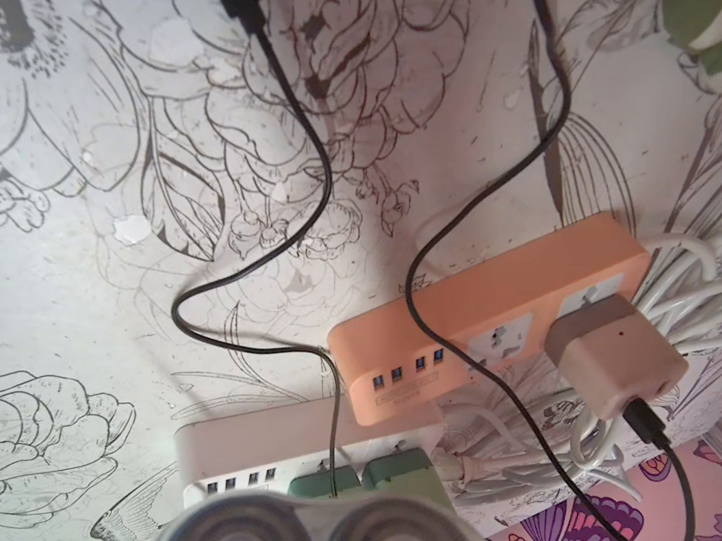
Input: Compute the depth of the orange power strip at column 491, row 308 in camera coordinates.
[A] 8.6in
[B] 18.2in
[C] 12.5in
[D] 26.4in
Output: A
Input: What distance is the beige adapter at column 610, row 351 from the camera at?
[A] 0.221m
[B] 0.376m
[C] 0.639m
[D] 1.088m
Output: A
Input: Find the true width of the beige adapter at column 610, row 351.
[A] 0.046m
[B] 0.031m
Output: A
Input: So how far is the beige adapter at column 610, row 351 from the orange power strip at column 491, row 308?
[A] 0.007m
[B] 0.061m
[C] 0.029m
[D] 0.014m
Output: B
